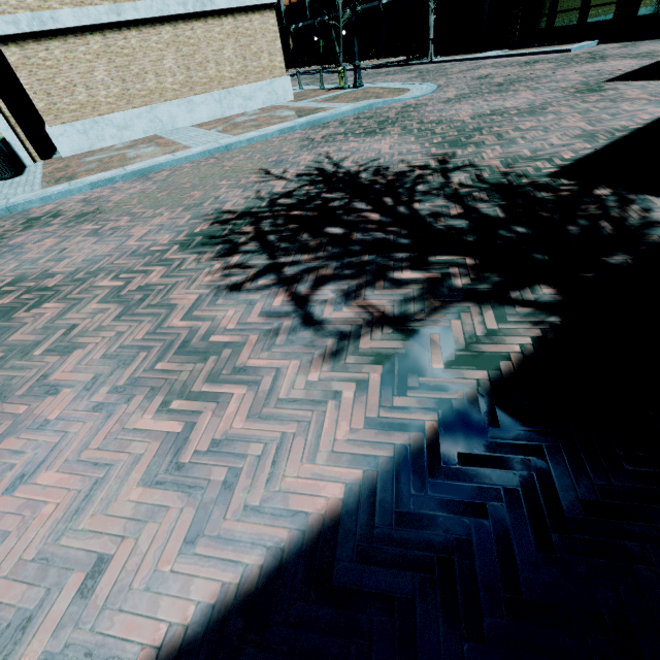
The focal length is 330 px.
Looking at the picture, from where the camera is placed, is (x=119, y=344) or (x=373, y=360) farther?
(x=119, y=344)

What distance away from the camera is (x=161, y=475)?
1940 mm

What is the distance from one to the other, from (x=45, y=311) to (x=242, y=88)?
1375 centimetres

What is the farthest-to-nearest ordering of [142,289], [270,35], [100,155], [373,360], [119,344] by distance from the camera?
[270,35] > [100,155] > [142,289] > [119,344] > [373,360]

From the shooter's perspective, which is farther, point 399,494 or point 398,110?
point 398,110

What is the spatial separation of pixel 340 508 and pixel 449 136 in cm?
744

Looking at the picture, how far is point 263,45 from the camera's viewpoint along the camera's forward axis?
13219 mm

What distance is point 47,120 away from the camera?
10805mm

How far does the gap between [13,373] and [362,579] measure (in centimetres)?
329

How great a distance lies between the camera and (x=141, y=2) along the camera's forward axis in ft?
35.1

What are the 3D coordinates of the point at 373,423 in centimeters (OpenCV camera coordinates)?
(27, 57, 200)

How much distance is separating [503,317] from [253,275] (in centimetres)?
244

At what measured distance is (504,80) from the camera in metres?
11.2

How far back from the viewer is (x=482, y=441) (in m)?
1.82

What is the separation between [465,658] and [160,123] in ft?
52.3

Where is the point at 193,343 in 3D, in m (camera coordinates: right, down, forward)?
(-1.17, 0.12, 2.83)

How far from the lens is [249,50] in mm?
13008

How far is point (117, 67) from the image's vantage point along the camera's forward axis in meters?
11.1

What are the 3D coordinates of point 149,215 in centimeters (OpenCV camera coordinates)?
(-310, -197, 564)

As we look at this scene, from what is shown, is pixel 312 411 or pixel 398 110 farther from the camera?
pixel 398 110

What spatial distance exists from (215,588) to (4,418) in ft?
7.29

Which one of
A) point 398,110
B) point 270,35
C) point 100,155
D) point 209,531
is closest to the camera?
point 209,531

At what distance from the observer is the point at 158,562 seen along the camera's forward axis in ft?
5.24
